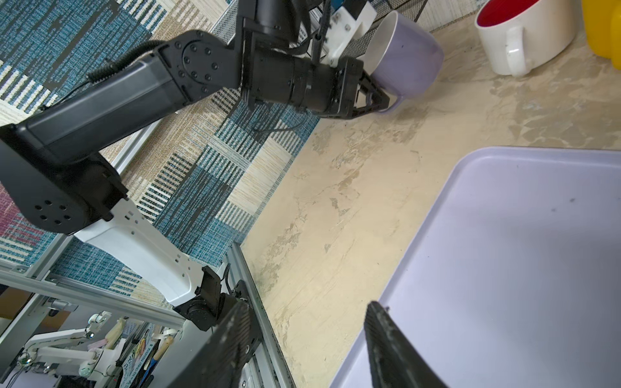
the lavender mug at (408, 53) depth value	29.0 cm
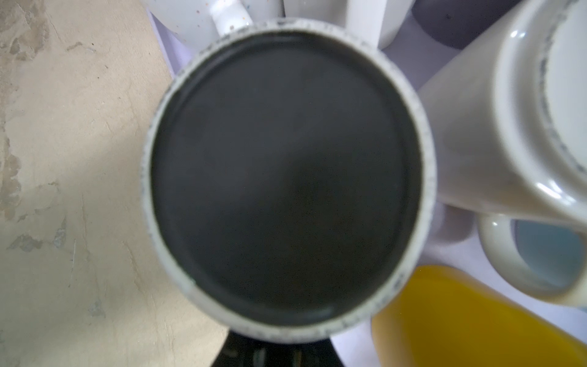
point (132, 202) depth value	17.5 cm
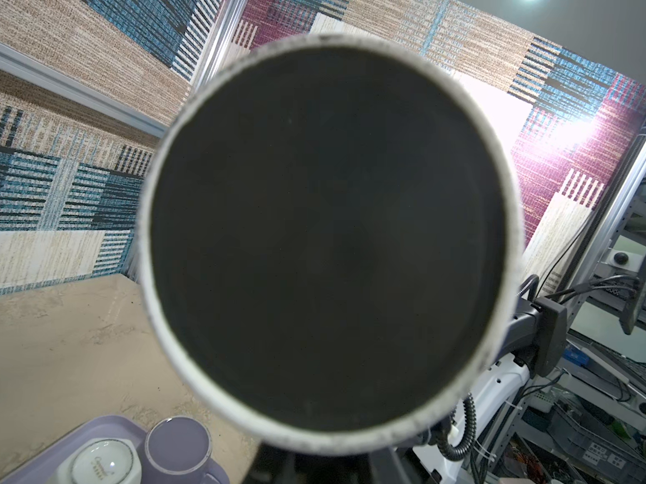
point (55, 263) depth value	62.8 cm
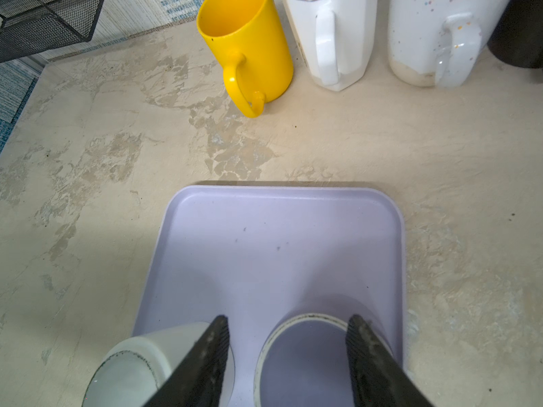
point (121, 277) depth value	31.1 cm
